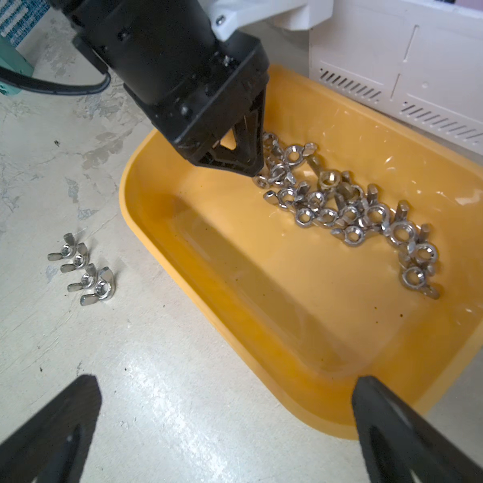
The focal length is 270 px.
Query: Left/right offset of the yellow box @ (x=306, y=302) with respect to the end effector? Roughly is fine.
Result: right by 0.06m
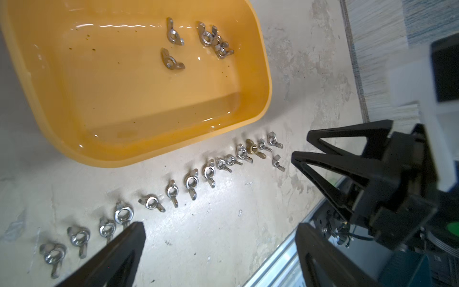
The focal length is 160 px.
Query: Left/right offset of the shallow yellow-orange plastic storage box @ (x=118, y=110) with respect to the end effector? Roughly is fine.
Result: left by 0.12m
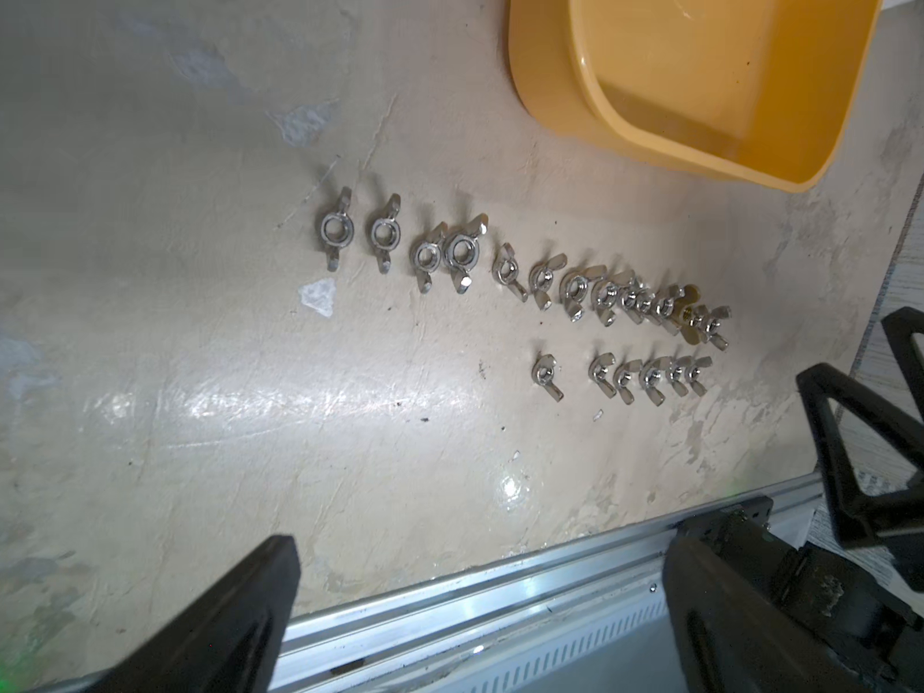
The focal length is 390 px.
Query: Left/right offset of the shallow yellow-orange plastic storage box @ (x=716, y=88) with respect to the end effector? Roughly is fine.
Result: right by 0.17m
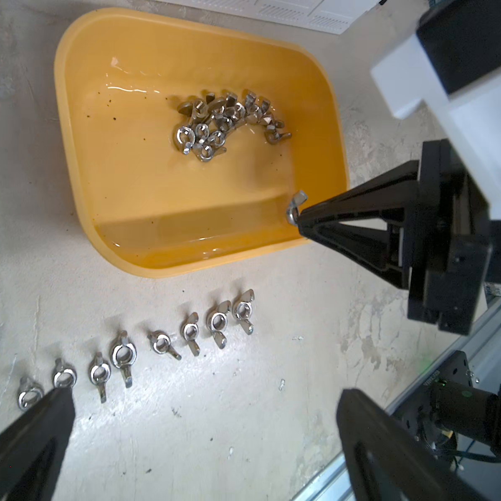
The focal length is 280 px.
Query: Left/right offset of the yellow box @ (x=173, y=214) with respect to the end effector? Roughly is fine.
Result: left by 0.03m
